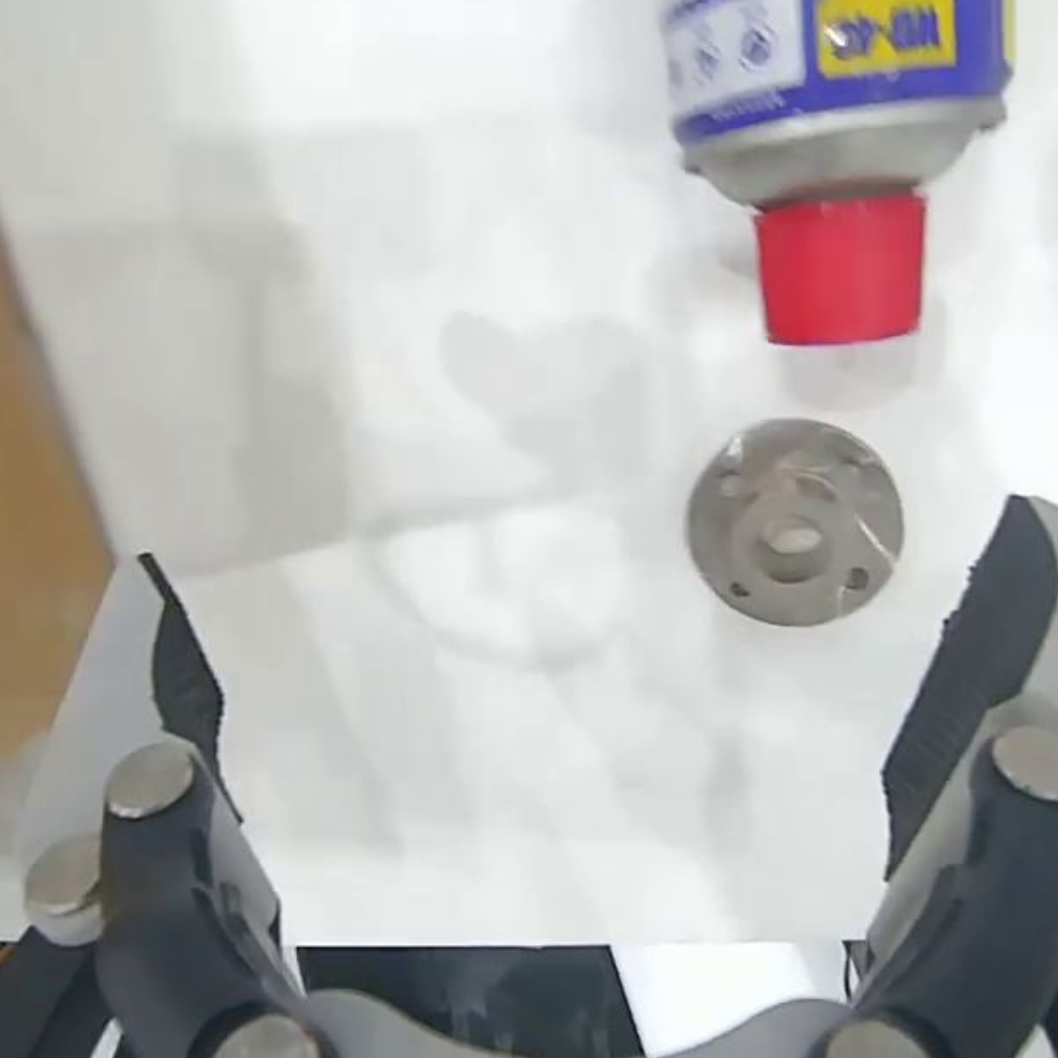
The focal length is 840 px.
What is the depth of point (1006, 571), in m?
0.097
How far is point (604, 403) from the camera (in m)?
0.243
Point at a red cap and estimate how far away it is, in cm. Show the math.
Pixel: (842, 267)
Edges: (760, 279), (922, 264)
Span in the image = √((922 - 760)² + (279 - 264)²) = 163 px
Real span ≈ 3.4 cm
Distance from the camera = focal length × real span / span in the image = 840 × 3.4 / 163 = 17.5 cm
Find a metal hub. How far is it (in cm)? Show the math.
Pixel: (795, 522)
Edges: (687, 522), (902, 522)
Span in the image = 902 - 687 = 215 px
Real span ≈ 5.9 cm
Distance from the camera = focal length × real span / span in the image = 840 × 5.9 / 215 = 23.1 cm
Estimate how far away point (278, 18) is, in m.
0.231
